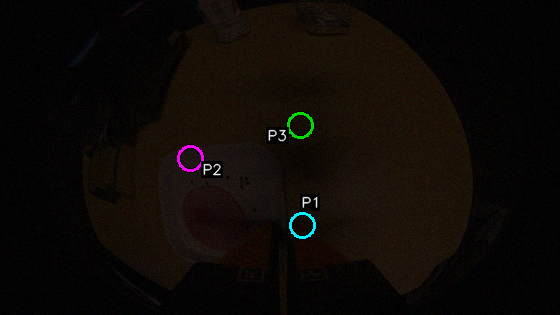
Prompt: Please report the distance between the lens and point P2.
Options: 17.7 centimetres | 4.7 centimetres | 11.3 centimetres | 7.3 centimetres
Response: 17.7 centimetres

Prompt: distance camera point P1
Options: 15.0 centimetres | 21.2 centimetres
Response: 15.0 centimetres

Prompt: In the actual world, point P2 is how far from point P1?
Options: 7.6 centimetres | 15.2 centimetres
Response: 15.2 centimetres

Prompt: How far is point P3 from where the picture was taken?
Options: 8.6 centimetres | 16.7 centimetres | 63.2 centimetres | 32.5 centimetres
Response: 16.7 centimetres

